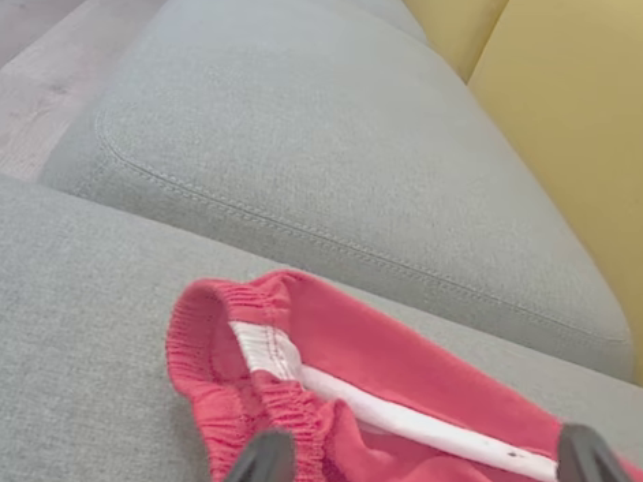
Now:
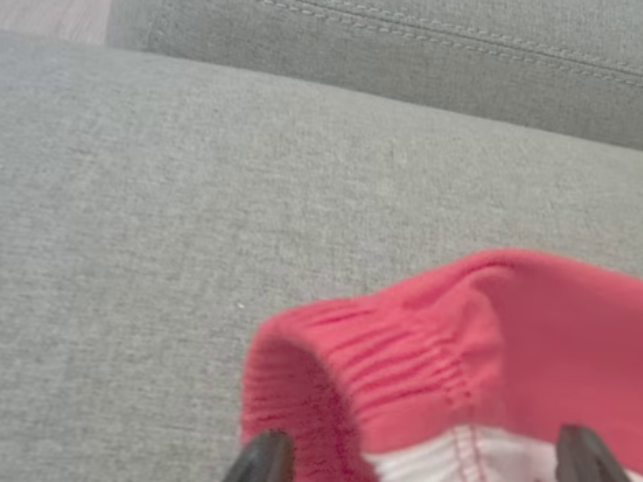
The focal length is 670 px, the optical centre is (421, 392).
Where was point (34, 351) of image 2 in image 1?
[45, 314]
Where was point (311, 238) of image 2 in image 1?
hidden
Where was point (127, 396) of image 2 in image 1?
[95, 340]
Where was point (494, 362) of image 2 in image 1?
[287, 314]
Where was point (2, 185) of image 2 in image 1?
[20, 242]
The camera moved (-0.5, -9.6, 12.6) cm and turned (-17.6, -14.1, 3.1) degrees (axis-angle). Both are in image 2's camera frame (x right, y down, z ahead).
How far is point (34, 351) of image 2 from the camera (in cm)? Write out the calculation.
In image 1: (45, 314)
Lens distortion: small
With the camera's turn undone = (45, 314) rotated by (17.6, 14.1, -3.1) degrees = (211, 126)
Disparity in y = 126 - 351 = -225 px
Pixels from centre = 126 - 392 = -266 px
Depth = (focal length × move down - pixels from centre × move ahead) / disparity = (670 × (-9.6) - (-266) × 12.6) / (-225) = (-6432 - (-3351.6)) / (-225) = -3080.4 / (-225) = 13.7 cm
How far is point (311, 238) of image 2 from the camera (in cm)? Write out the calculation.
In image 1: hidden, so can't triangulate
Depth ≈ 17.4 cm
